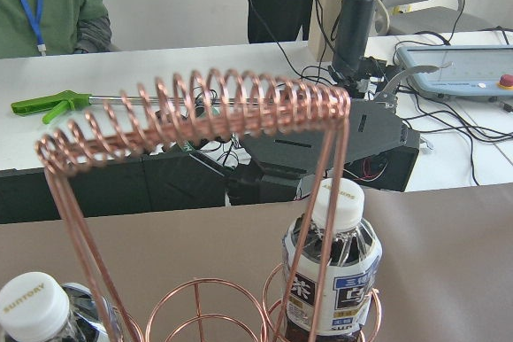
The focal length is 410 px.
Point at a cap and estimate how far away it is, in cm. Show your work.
Pixel: (32, 303)
Edges: (10, 281), (53, 335)
Size in pixels = √((53 - 10)² + (335 - 281)²) = 69 px
Real size ≈ 3.4 cm
Depth = focal length × real size / size in pixels = 410 × 3.4 / 69 = 20.2 cm
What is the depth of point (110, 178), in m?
0.541
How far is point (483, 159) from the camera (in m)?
0.760
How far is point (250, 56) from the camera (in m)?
1.057
